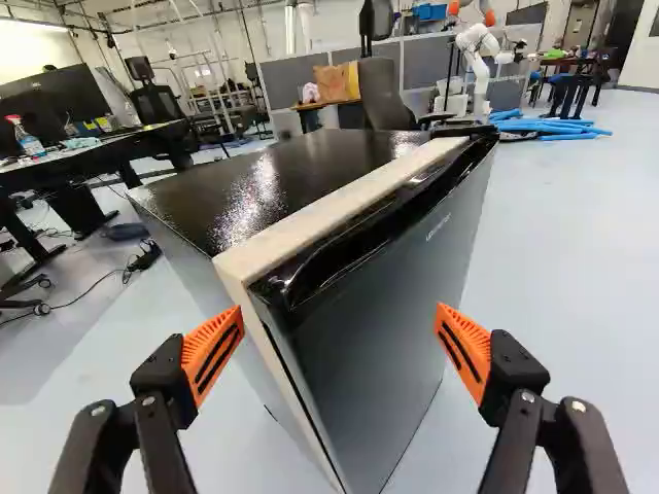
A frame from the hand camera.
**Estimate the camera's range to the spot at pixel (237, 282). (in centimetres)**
17.7cm.

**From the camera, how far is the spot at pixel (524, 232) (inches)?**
Around 59.0in.

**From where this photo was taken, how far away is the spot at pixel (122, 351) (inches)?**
I'd say 42.8in.

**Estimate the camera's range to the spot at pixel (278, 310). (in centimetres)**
Depth: 16.3cm.

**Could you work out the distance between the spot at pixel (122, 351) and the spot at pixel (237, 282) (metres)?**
Somewhere around 1.346m.

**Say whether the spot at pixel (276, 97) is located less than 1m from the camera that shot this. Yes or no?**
no

